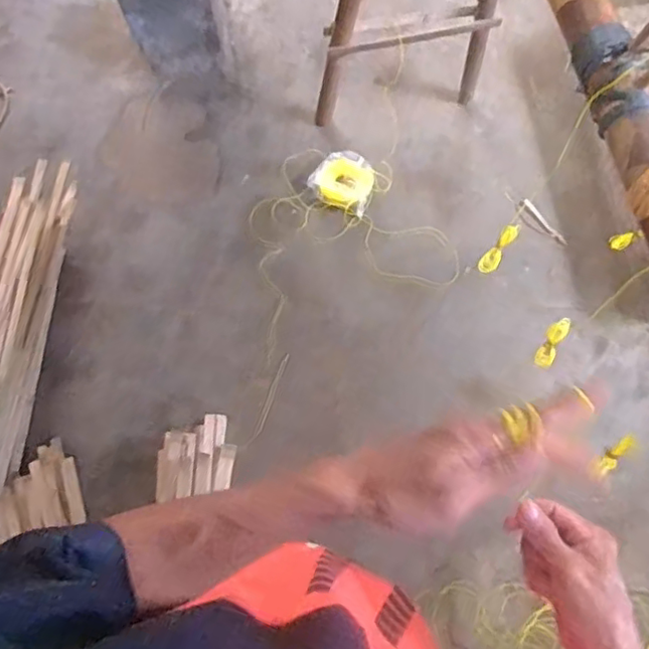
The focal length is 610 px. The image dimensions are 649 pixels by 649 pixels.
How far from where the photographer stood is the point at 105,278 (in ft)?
4.620

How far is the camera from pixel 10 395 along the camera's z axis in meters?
1.240

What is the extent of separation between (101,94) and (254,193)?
1.604 ft

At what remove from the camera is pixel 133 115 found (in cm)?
155.4

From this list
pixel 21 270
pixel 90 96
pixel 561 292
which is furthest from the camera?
pixel 90 96

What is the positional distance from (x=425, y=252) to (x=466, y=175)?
228 millimetres

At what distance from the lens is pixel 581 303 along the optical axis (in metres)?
1.431

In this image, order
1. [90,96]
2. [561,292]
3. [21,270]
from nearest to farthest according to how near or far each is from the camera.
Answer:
1. [21,270]
2. [561,292]
3. [90,96]

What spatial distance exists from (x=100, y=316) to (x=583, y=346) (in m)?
1.090

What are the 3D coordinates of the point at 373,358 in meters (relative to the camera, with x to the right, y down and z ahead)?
(0.109, 0.075, 1.348)

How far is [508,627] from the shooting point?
3.884ft

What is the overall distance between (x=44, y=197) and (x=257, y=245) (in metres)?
0.470

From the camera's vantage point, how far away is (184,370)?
53.05 inches

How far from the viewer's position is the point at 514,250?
1428 mm

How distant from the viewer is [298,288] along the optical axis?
1.389 m

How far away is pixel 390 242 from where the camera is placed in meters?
1.444

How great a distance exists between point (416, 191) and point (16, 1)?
1203 mm

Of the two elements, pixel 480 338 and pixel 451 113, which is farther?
pixel 451 113

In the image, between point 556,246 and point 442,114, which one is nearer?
point 556,246

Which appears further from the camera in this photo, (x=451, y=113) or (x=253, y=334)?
(x=451, y=113)

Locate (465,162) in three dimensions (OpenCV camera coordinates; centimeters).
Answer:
(34.8, -40.0, 150.1)

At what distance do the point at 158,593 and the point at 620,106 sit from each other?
54.5 cm

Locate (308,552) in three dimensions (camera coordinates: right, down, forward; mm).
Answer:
(-13, 192, 516)
